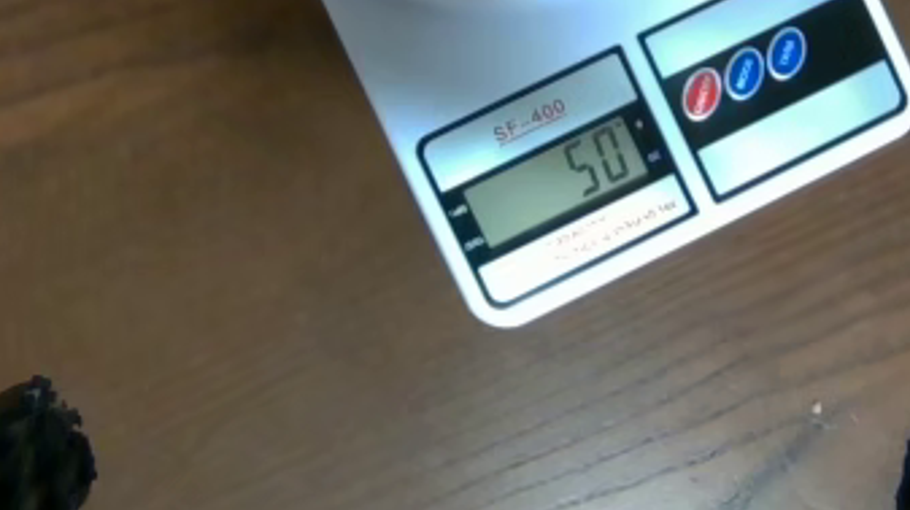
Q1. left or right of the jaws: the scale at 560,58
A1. right

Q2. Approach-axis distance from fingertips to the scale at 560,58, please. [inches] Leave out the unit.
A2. 6.8

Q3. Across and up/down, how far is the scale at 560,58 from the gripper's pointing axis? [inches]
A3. 0.7 to the right and 0.8 down

